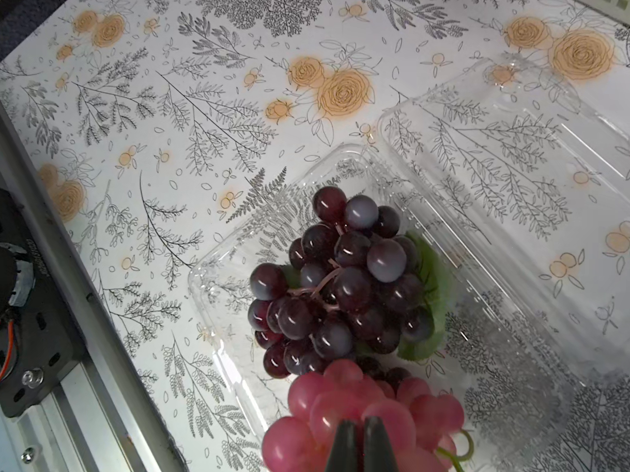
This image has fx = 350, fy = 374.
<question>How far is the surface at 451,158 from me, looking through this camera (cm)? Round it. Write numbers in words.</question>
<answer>Twenty-three centimetres</answer>
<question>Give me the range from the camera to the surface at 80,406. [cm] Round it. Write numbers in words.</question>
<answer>Twenty-eight centimetres</answer>
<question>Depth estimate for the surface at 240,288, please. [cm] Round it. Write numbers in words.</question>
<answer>Twenty-six centimetres</answer>
